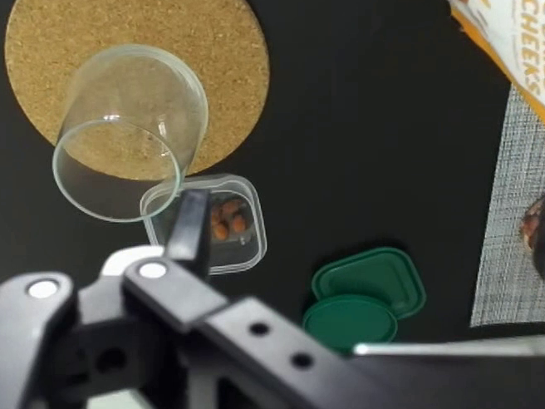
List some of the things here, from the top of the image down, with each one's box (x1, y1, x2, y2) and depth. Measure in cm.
clear drinking glass: [52, 44, 208, 222], 33.9 cm
clear plastic container: [140, 175, 267, 275], 50.3 cm
green plastic lid: [312, 247, 426, 319], 53.4 cm
green plastic lid: [303, 294, 397, 352], 56.0 cm

